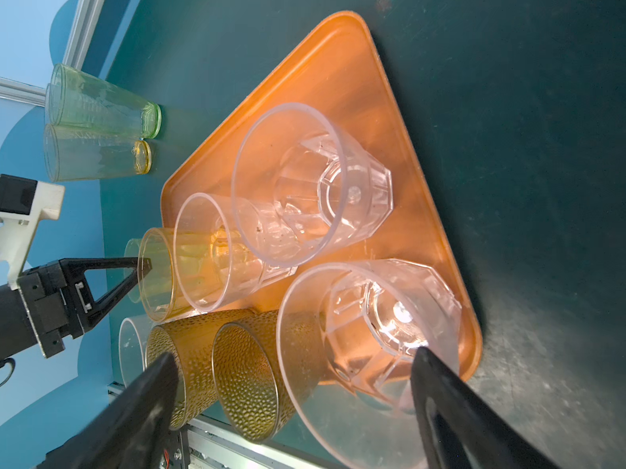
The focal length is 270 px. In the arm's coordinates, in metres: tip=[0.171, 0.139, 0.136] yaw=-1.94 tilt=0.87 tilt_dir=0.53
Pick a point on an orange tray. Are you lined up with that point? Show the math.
Orange tray: at (331, 75)
Going straight down, the gripper lands at: (409, 292)
Gap right in the image ~ -0.061 m
Gap up in the image ~ 0.167 m
Image right, in the arm's axes = (cos(yaw), sin(yaw)) = (cos(-1.94), sin(-1.94)) = (-0.361, -0.933)
Image up, in the arm's axes = (-sin(yaw), cos(yaw)) = (0.933, -0.361)
Move = gap right * image right + gap up * image up = -0.061 * (-0.361, -0.933) + 0.167 * (0.933, -0.361) = (0.178, -0.003) m
Goal = tip + move = (0.171, 0.139) + (0.178, -0.003) = (0.349, 0.136) m
Length of the move = sqrt(0.178**2 + (-0.003)**2) = 0.178 m
Lined up (within 0.02 m)? 0.178 >= 0.02, so no
